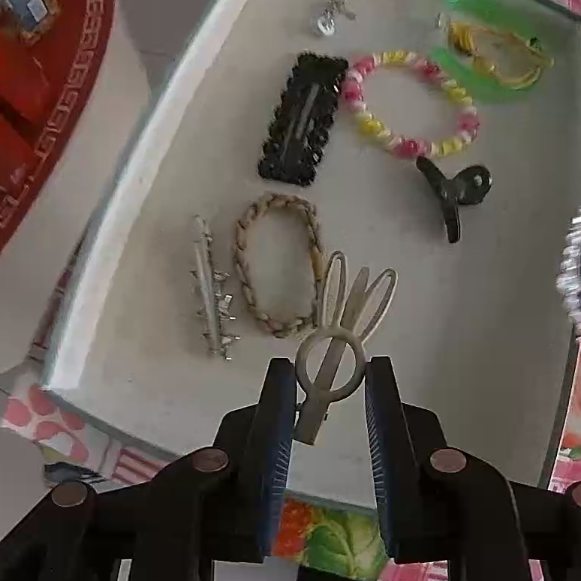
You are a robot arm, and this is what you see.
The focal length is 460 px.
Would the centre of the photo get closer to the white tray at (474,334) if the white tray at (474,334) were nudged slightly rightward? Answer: no
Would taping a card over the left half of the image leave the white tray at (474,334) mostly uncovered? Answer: yes
